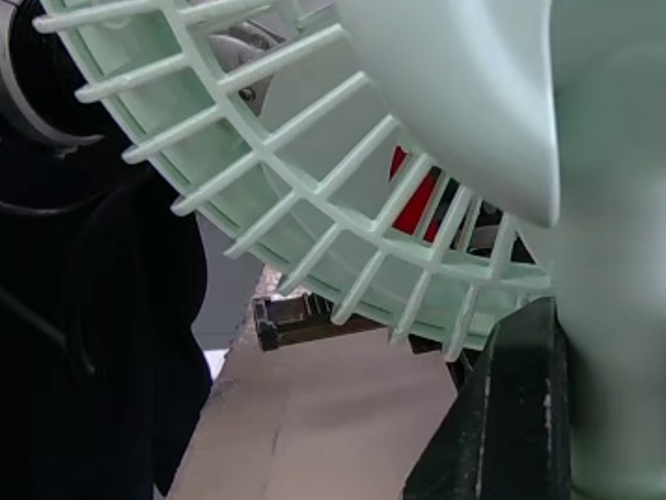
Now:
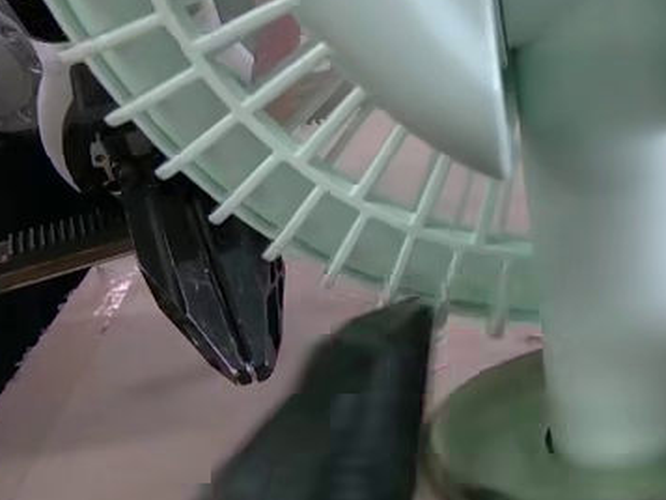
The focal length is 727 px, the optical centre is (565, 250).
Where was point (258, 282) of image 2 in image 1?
hidden
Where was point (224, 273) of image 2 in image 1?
hidden
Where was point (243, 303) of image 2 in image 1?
hidden
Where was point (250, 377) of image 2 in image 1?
hidden
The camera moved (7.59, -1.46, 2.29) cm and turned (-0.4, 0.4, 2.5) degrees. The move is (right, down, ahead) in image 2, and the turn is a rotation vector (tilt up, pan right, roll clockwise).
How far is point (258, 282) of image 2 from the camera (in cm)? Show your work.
Same point in image 1: hidden, so can't triangulate
Depth by eye ≈ 17.3 cm
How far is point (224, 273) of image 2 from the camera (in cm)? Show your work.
Same point in image 1: hidden, so can't triangulate
Depth by eye ≈ 16.5 cm
